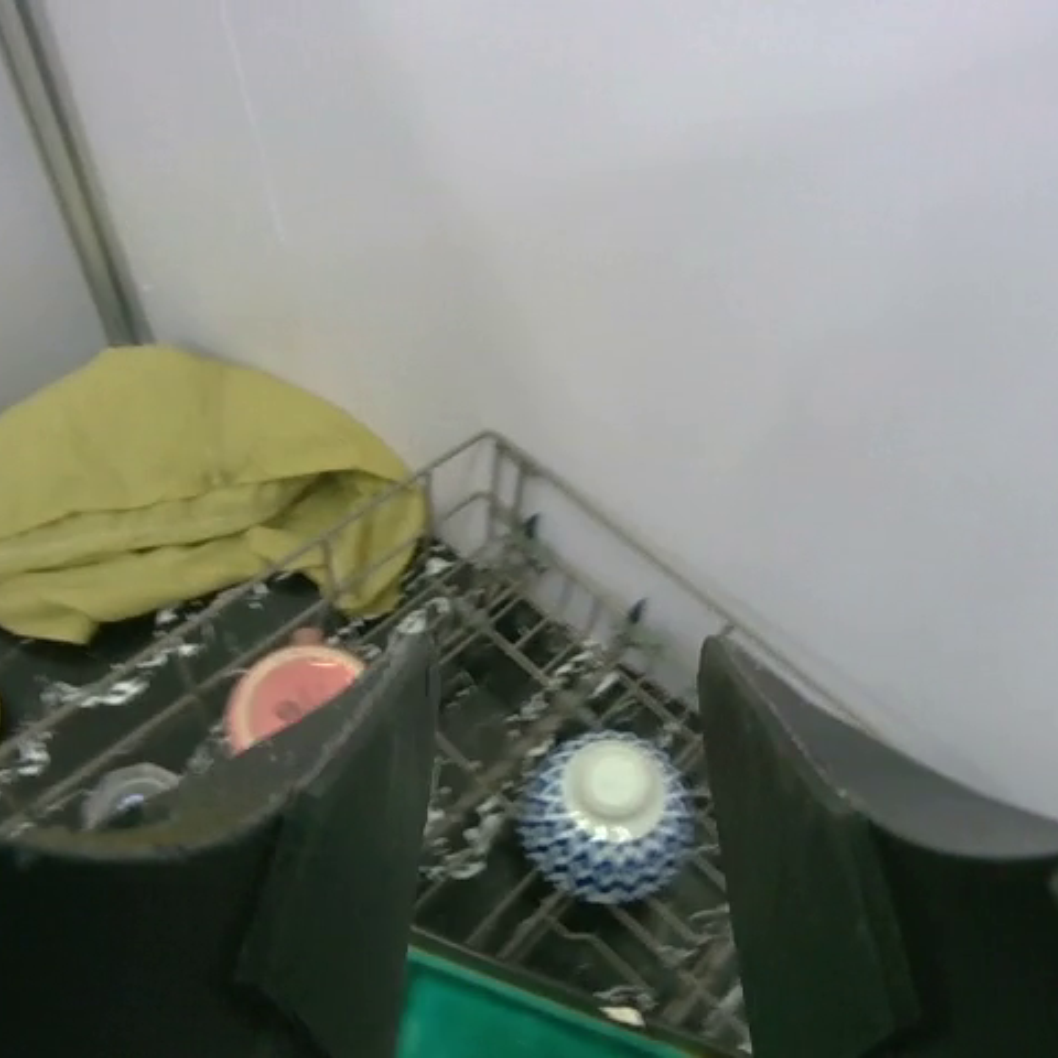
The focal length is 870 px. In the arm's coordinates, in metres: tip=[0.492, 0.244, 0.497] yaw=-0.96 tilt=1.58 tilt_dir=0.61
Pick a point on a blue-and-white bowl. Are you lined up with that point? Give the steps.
Blue-and-white bowl: pixel (602, 810)
Spot straight below the gripper: (478, 1026)
Offset right in the image ≈ 0.071 m
Offset up in the image ≈ 0.138 m
Image right, in the arm's axes = (cos(yaw), sin(yaw)) = (cos(-0.96), sin(-0.96)) = (0.574, -0.819)
Image up, in the arm's axes = (-sin(yaw), cos(yaw)) = (0.819, 0.574)
Move = offset right × image right + offset up × image up = 0.071 × (0.574, -0.819) + 0.138 × (0.819, 0.574) = (0.154, 0.021) m
Goal = tip + move = (0.492, 0.244) + (0.154, 0.021) = (0.646, 0.265) m
Length of the move = √(0.154² + 0.021²) = 0.155 m
Lined up (within 0.02 m)? 0.155 ≥ 0.02, so no
